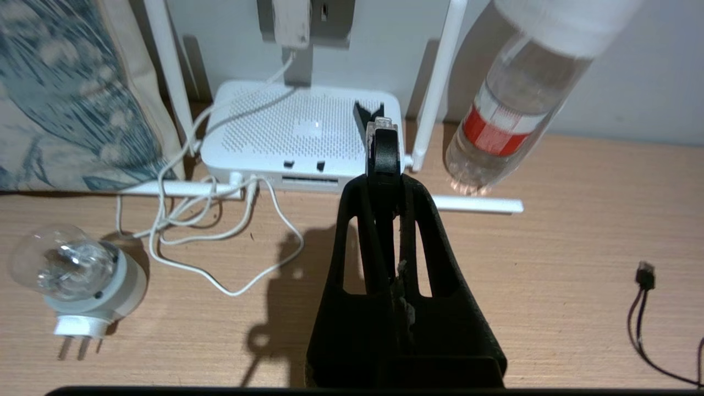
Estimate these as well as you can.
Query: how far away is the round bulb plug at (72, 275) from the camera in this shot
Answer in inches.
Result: about 9.9 in
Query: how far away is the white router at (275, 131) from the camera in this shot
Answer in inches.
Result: about 14.3 in
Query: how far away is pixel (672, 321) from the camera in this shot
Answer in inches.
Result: about 13.1 in
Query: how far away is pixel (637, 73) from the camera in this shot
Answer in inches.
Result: about 15.6 in
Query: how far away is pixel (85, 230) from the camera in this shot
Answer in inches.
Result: about 12.9 in
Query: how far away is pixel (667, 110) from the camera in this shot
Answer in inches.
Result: about 17.4 in
